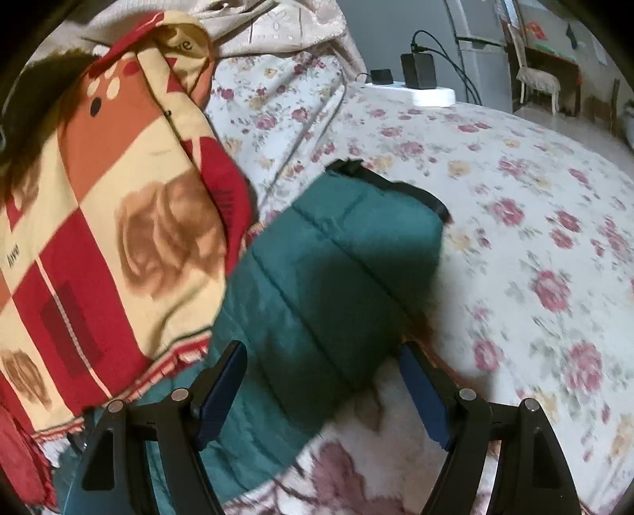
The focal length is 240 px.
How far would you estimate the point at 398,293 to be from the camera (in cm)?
12.1

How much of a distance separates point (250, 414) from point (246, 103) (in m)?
0.376

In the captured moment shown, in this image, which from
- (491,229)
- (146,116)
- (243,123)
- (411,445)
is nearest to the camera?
(411,445)

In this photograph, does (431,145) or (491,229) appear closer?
(491,229)

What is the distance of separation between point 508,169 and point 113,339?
511mm

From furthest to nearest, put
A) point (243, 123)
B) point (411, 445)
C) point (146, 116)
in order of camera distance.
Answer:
point (243, 123) > point (146, 116) > point (411, 445)

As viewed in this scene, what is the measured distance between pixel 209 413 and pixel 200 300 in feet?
0.733

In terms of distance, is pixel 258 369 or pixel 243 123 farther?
pixel 243 123

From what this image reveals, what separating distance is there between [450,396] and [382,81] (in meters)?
0.547

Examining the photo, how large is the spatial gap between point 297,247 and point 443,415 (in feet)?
0.420

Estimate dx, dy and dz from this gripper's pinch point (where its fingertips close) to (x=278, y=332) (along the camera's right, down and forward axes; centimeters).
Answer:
(-2.7, -0.3, 2.3)

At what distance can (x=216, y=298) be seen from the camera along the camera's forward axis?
259 mm

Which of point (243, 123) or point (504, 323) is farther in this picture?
point (243, 123)

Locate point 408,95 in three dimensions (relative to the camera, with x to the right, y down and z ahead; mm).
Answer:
(146, -303, 296)

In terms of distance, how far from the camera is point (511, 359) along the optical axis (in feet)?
0.313

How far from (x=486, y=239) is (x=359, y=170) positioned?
0.325 ft

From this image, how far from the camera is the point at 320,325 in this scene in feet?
0.439

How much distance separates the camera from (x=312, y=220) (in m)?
0.158

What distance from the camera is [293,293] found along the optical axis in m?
0.151

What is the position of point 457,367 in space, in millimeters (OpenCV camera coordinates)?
(74, 47, 110)

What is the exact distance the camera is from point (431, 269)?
123mm

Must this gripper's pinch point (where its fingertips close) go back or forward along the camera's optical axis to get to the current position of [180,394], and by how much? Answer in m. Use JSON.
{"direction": "back", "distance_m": 0.061}

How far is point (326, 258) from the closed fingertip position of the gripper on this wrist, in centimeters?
5.2

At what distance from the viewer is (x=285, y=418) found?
0.457 feet

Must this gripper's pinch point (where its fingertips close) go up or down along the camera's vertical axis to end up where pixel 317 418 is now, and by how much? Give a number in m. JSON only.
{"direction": "down", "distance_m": 0.047}

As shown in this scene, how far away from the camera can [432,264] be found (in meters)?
0.122

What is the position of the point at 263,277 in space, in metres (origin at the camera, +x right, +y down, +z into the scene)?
(-0.040, -0.002, 0.170)
